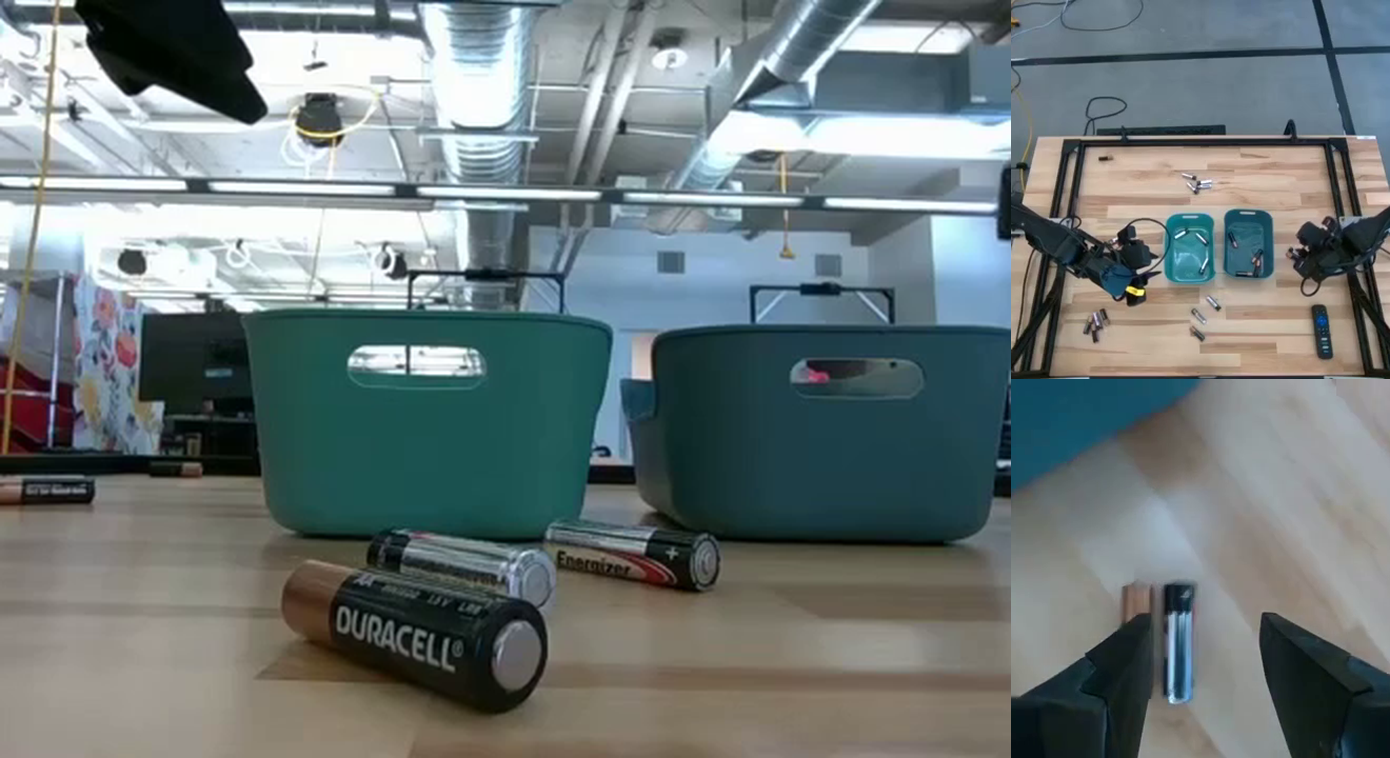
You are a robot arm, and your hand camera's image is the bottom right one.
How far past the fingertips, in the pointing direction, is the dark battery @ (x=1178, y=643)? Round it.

Still 3 centimetres.

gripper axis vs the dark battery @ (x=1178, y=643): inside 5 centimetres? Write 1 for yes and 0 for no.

1

